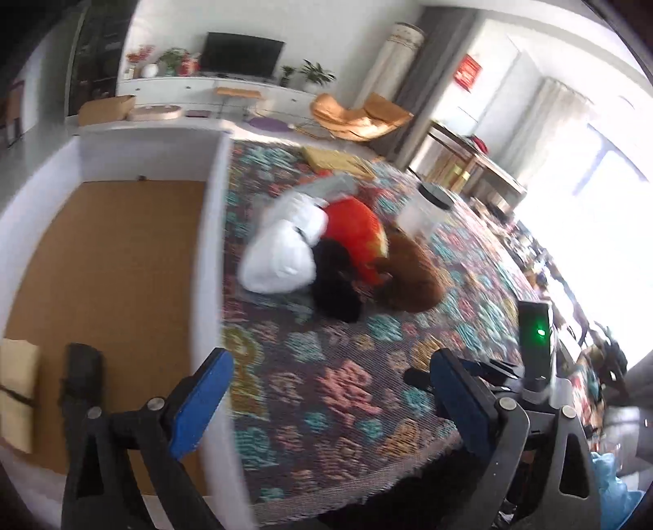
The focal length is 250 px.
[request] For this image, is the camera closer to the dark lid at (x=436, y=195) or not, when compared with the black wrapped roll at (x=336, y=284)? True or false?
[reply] False
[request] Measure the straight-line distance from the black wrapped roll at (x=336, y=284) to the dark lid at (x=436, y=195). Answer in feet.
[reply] 0.9 ft
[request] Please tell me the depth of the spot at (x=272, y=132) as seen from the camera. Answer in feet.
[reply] 6.6 ft
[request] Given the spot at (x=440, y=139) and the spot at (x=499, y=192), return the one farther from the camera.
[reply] The spot at (x=499, y=192)
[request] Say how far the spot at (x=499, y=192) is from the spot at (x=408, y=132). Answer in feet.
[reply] 5.2 ft
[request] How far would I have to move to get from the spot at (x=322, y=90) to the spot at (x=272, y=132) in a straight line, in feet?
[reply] 3.3 ft
